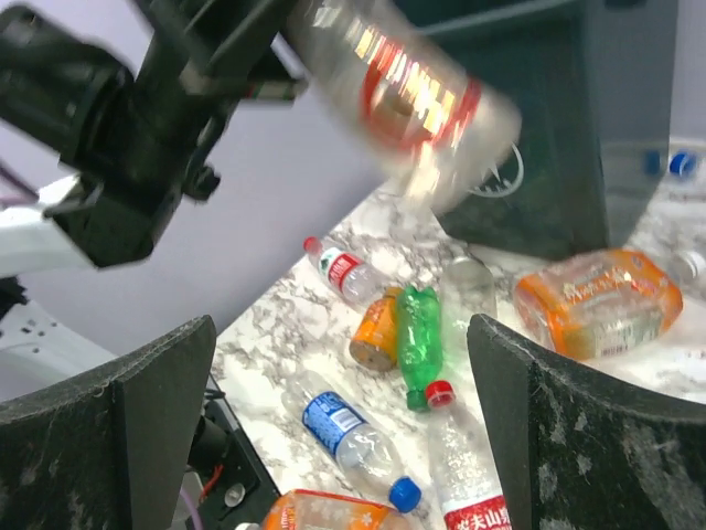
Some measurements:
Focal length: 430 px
How much reach is still needed along the approach axis to get level with the green bottle? -> approx. 9.3 inches
Estimate the left/right move needed to align the gripper with the green bottle. -> right by 3.4 inches
